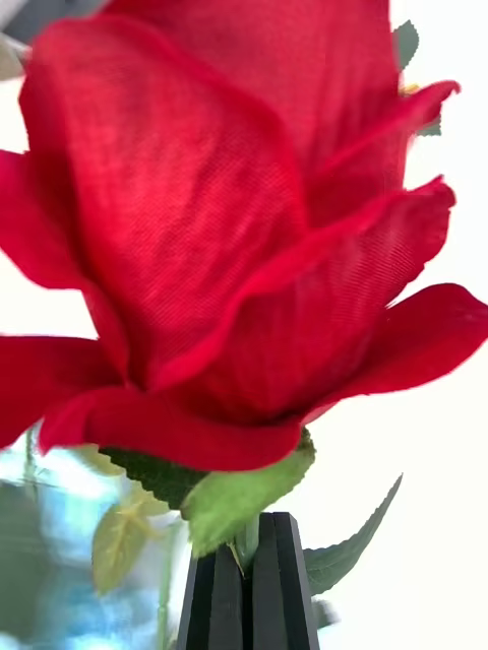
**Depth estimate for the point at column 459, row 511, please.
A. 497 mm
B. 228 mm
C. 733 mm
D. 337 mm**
B

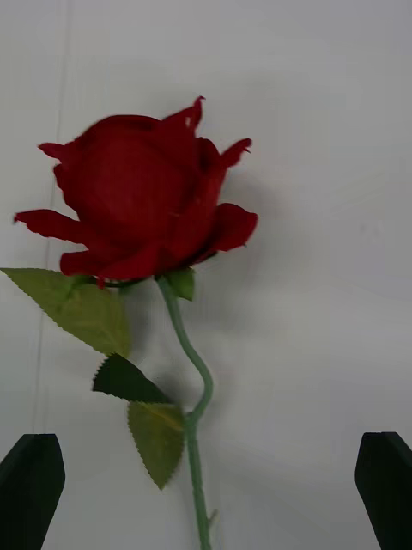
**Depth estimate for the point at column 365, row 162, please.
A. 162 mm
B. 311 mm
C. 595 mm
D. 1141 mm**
A

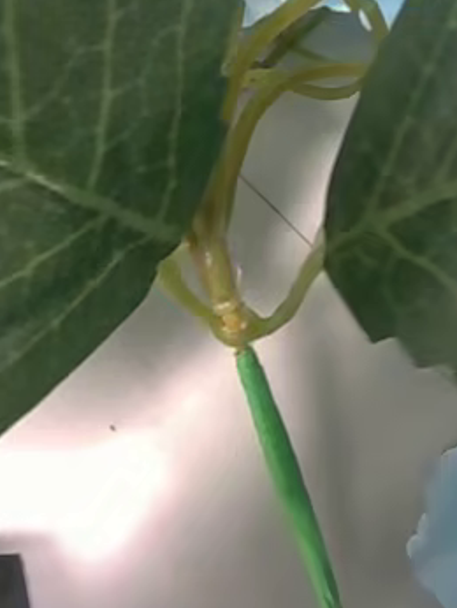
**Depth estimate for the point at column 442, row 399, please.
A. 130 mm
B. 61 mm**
A

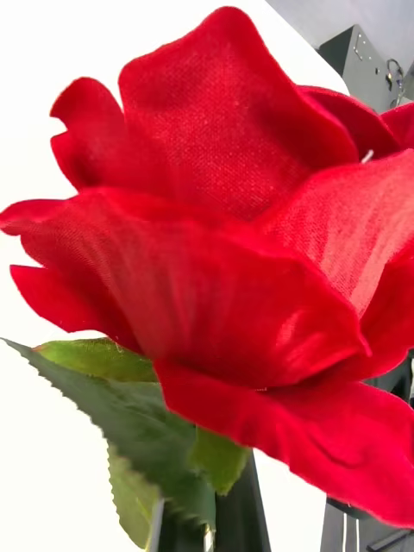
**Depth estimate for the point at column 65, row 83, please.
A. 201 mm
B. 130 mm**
A

